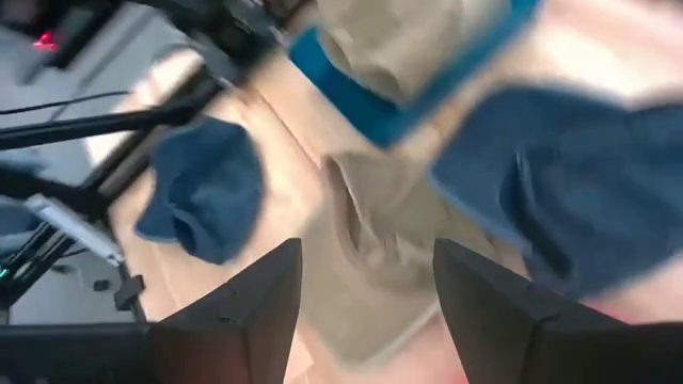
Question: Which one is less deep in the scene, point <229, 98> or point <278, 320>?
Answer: Point <278, 320>

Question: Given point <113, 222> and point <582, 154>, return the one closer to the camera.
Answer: Point <582, 154>

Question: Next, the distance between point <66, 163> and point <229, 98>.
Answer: 12.2 in

